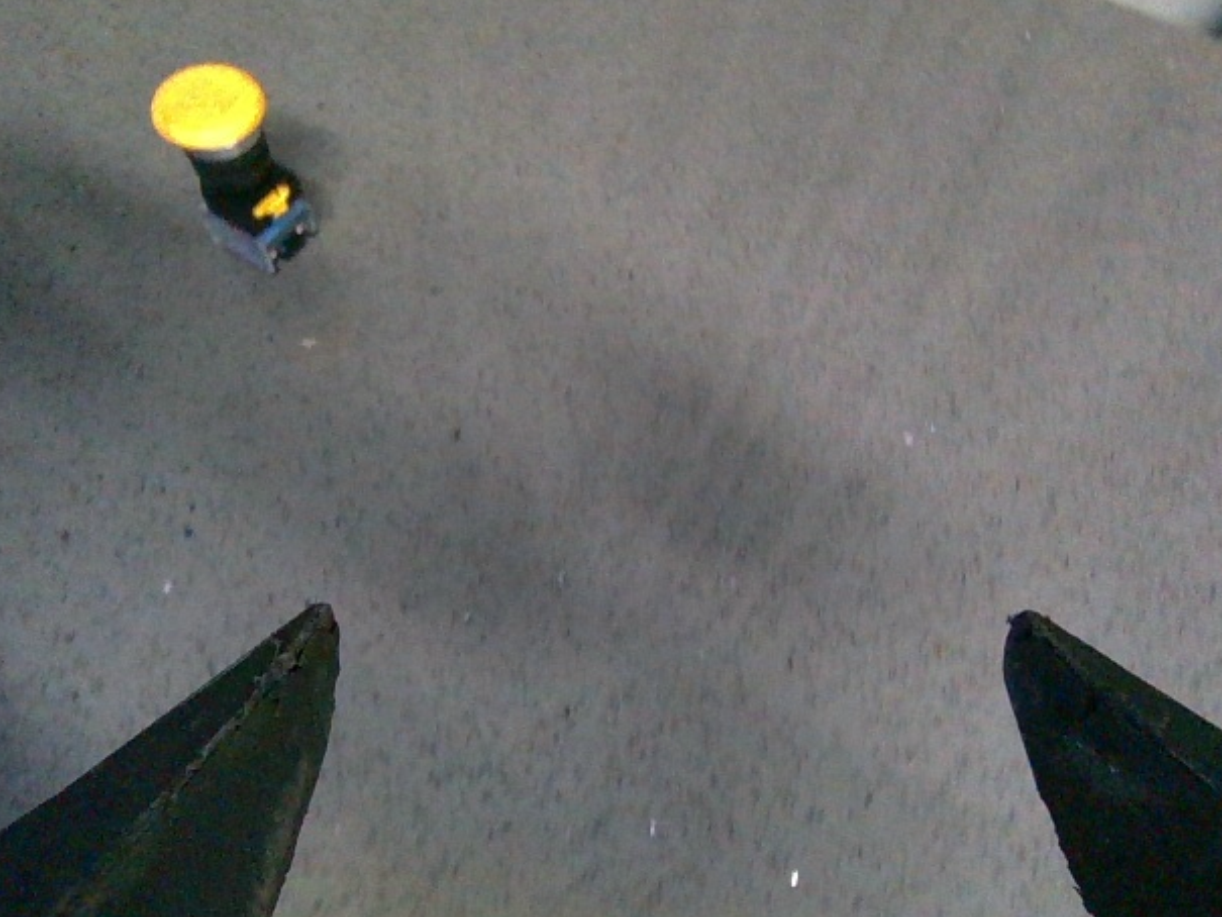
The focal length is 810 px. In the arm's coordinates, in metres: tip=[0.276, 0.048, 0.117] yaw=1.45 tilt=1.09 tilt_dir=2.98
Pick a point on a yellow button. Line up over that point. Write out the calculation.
Yellow button: pixel (209, 108)
Spot straight below the gripper: (575, 826)
Gap right in the image ≈ -0.139 m
Gap up in the image ≈ 0.211 m
Image right, in the arm's axes = (cos(yaw), sin(yaw)) = (cos(1.45), sin(1.45)) = (0.121, 0.993)
Image up, in the arm's axes = (-sin(yaw), cos(yaw)) = (-0.993, 0.121)
Move = gap right × image right + gap up × image up = -0.139 × (0.121, 0.993) + 0.211 × (-0.993, 0.121) = (-0.226, -0.112) m
Target = tip + move = (0.276, 0.048) + (-0.226, -0.112) = (0.050, -0.064) m
Length of the move = √((-0.226)² + (-0.112)²) = 0.252 m
Lined up before the move (within 0.02 m)? 0.252 ≥ 0.02, so no
